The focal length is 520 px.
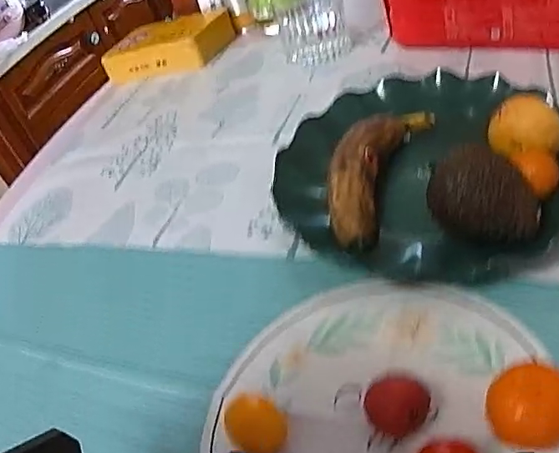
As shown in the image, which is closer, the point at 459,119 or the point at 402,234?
the point at 402,234

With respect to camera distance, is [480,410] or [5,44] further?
[5,44]

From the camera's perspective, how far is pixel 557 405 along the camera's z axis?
194 millimetres

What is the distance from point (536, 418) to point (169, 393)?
0.721ft

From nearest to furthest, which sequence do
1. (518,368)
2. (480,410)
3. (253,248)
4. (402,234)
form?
(518,368) < (480,410) < (402,234) < (253,248)

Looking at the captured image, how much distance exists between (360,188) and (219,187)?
0.508ft

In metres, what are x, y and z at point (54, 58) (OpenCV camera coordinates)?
(-0.738, -0.564, 1.486)

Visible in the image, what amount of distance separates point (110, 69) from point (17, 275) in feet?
1.27

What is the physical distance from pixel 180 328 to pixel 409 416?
179 mm

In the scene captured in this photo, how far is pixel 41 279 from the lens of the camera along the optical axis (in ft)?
1.46

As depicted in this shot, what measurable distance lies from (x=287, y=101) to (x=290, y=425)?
357 millimetres

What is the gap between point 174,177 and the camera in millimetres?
486

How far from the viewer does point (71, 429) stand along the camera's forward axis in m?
0.31

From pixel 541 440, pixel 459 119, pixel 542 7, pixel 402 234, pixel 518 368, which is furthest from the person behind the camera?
pixel 542 7

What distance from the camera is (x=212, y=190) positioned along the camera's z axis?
44.9 cm

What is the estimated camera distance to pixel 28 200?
57.6cm

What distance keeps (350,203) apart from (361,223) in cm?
1.7

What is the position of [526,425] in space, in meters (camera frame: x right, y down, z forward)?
(0.110, 0.087, 0.196)

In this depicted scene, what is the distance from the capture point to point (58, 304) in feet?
1.35

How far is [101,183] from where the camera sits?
0.53m

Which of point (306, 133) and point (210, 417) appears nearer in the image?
point (210, 417)

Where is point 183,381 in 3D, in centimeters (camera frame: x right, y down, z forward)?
(-6.4, 9.6, 31.2)

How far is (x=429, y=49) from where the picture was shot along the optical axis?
539 mm
